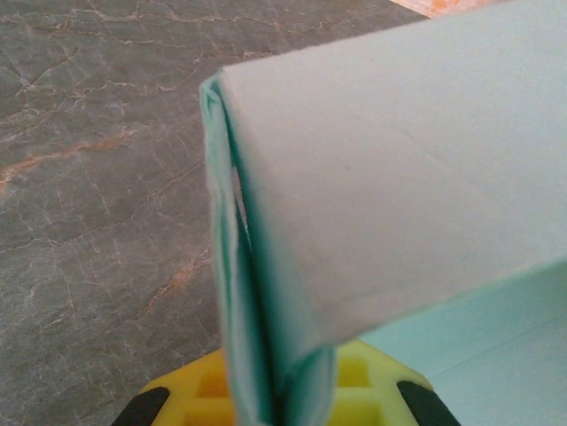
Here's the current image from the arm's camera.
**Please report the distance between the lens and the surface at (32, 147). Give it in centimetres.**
20.5 cm

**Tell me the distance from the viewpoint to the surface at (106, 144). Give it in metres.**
0.228 m

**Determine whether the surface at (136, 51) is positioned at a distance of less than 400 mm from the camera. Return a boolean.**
True

